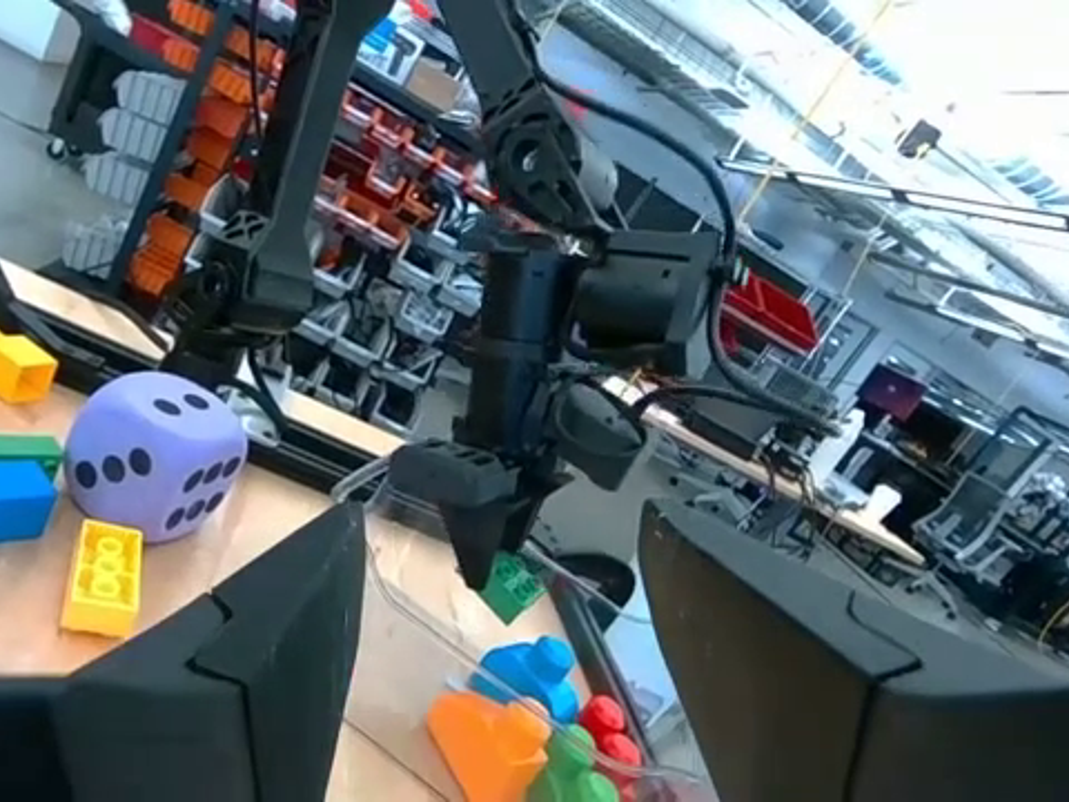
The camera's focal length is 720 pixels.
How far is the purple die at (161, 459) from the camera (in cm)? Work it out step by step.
True size: about 10.0 cm
Endpoints: (76, 417), (226, 492)
Size in pixels = sqrt((226 - 76)^2 + (492 - 417)^2) = 168 px
Distance from the camera = focal length * true size / size in pixels = 720 * 10.0 / 168 = 42.9 cm
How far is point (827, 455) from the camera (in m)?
2.73
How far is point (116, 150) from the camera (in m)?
2.50
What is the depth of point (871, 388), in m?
5.17
